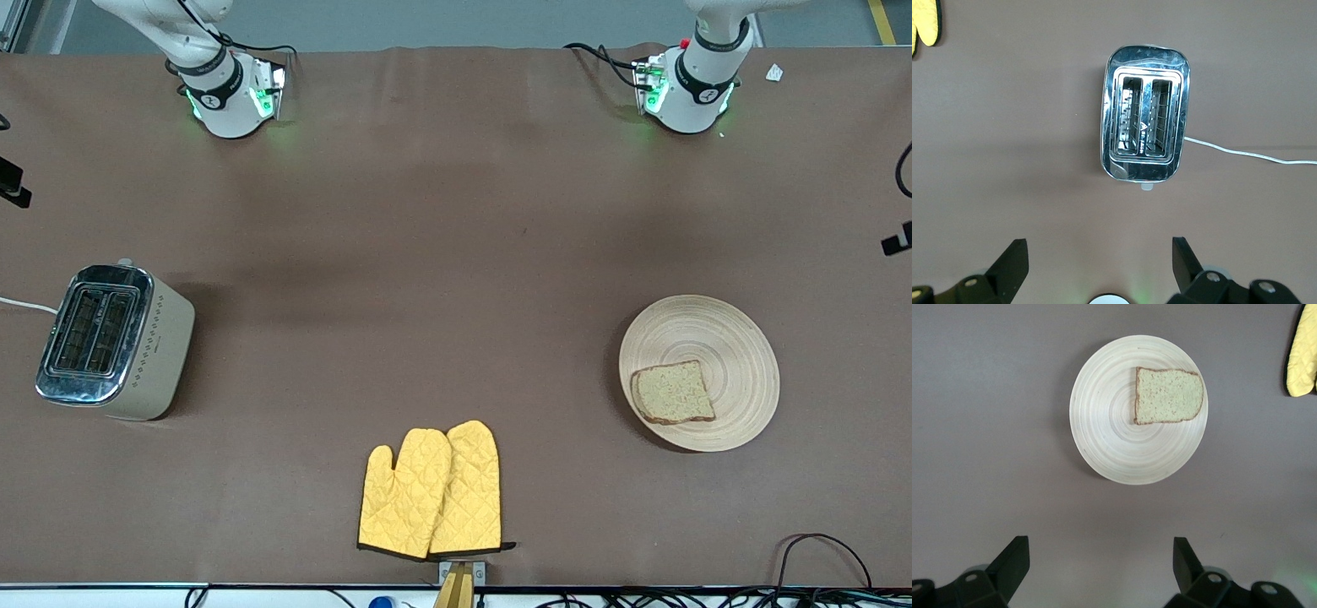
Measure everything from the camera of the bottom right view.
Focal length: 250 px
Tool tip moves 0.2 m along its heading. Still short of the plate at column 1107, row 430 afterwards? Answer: Yes.
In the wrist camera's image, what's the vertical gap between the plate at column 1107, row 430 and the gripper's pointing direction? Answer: 0.089 m up.
